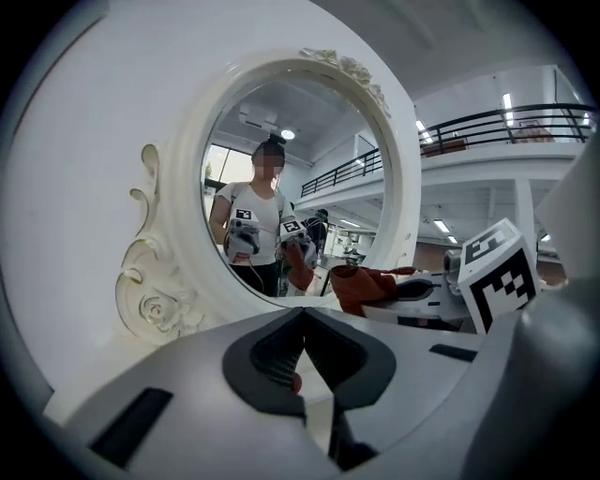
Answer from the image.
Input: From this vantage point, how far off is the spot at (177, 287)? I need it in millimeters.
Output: 156 mm
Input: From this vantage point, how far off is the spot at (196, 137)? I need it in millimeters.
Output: 139 mm
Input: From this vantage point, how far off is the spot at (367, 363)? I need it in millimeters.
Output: 42 mm
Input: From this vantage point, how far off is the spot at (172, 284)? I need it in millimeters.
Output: 153 mm
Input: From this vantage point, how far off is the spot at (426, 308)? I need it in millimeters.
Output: 101 mm
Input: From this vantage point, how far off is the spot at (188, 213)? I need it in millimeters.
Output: 153 mm
